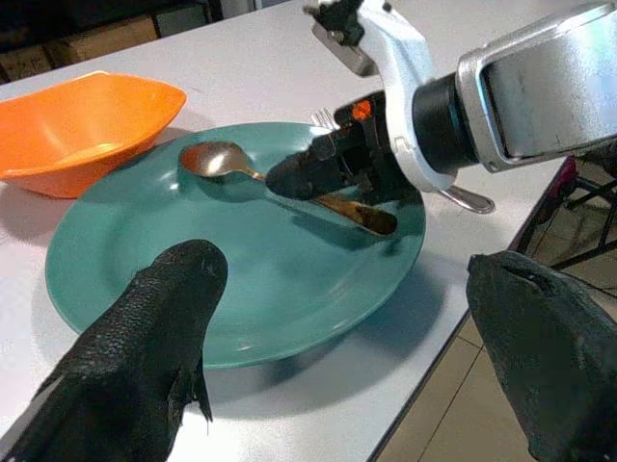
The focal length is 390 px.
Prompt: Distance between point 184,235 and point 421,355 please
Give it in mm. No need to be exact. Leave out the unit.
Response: 169

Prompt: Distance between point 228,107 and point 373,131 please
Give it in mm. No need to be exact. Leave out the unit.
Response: 295

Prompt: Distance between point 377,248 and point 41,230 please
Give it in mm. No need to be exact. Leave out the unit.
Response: 247

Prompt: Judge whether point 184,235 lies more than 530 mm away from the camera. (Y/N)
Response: N

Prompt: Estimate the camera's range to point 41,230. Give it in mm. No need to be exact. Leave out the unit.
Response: 291

